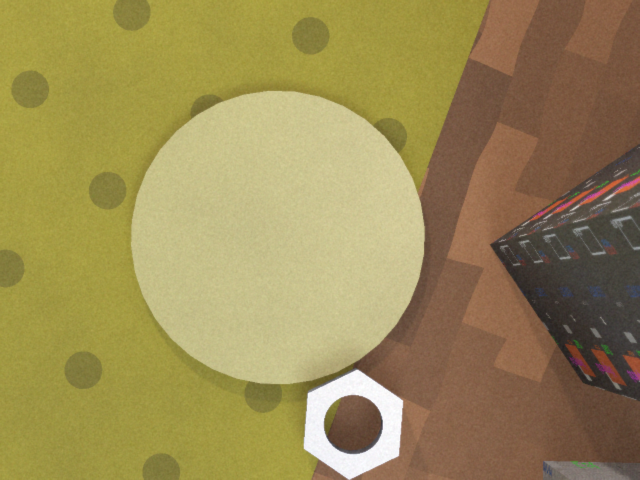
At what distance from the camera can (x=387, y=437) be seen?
0.625 metres

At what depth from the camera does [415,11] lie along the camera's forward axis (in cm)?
64.7

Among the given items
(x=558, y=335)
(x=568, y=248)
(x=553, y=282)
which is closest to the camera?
(x=568, y=248)

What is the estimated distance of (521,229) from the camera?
59.5 centimetres

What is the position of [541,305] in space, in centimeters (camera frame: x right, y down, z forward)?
(7.3, 2.2, 61.3)

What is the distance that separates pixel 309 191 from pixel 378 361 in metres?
0.064

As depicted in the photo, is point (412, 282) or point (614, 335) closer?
point (614, 335)

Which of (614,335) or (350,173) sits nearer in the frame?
(614,335)

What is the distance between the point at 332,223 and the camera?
0.640 m

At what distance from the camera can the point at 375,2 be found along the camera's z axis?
2.122 feet

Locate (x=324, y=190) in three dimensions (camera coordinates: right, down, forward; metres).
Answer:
(0.002, -0.017, 0.640)

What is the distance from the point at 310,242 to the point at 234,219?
0.027 meters

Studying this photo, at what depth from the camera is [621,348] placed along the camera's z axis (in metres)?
0.502

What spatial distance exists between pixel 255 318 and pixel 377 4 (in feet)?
0.385

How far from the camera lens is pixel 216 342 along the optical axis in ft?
2.093

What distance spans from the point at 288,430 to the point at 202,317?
4.9cm

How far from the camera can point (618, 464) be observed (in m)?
0.634
